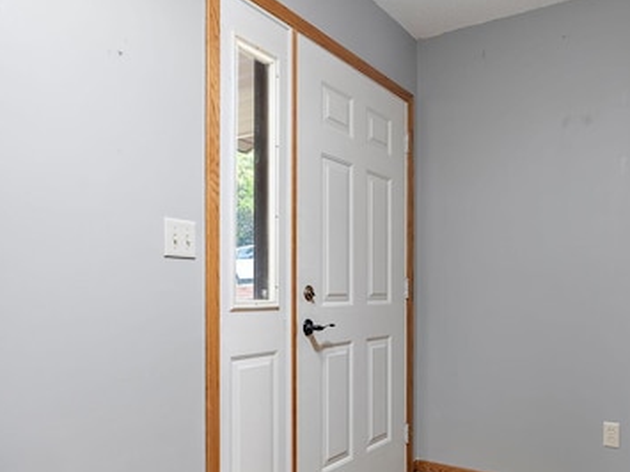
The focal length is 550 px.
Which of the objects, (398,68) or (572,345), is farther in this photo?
(398,68)

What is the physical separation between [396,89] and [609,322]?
1585 millimetres

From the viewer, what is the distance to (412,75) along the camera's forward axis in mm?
3100

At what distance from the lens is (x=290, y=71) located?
7.34 ft

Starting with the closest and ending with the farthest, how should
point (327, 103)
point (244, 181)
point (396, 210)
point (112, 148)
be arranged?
point (112, 148)
point (244, 181)
point (327, 103)
point (396, 210)

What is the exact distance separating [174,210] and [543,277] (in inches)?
71.2

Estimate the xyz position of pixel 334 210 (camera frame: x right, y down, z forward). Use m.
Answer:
(0.09, -0.11, 2.46)

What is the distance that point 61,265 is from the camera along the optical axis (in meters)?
1.46

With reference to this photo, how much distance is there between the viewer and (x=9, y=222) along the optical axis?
1365 mm

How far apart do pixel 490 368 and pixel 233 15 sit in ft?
6.59

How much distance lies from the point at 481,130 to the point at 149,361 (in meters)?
2.06

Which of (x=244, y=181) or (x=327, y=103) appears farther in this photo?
(x=327, y=103)

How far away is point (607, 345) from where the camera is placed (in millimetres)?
2404

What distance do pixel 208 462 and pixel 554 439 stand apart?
5.58 ft

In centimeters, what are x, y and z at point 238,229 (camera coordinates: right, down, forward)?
(-26, -2, 199)

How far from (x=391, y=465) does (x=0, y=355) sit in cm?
203

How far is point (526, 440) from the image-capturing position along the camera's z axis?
2581 millimetres

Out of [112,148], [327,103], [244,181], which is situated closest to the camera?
[112,148]

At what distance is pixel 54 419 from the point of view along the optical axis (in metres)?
1.41

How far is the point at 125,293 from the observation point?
62.8 inches

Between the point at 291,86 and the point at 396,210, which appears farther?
the point at 396,210

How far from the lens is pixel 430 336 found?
9.73ft

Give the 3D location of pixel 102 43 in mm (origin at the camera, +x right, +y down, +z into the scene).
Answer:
(-565, -512, 1605)
